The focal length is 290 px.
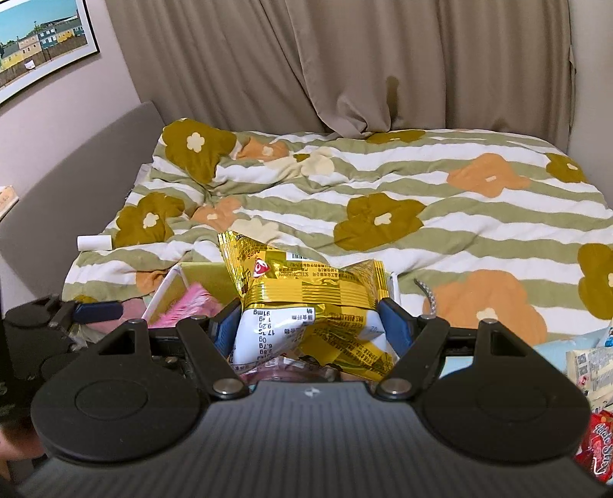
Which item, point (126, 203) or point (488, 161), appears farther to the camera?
point (126, 203)

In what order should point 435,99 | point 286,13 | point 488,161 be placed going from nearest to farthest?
1. point 488,161
2. point 286,13
3. point 435,99

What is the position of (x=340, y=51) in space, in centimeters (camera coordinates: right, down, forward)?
(11.8, -73.6, 95.3)

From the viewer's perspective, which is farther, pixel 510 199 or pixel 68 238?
pixel 68 238

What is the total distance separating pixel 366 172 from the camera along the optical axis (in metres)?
0.936

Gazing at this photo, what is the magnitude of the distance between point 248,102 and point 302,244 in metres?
0.896

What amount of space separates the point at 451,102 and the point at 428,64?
0.224 meters

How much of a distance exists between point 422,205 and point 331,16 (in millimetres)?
798

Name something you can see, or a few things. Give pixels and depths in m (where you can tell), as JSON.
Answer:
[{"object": "gold snack packet", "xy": [307, 303]}, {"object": "box", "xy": [199, 274], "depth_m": 0.308}]

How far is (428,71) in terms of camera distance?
3.115 feet

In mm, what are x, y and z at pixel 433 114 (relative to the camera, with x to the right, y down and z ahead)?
(539, -535, 1082)

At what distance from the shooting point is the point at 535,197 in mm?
651

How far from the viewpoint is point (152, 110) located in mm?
1236

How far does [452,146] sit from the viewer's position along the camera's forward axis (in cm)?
87.1

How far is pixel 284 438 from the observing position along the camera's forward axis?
42 millimetres

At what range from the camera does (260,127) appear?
1345mm

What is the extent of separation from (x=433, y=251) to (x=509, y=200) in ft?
1.079

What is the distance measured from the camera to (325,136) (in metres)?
1.190
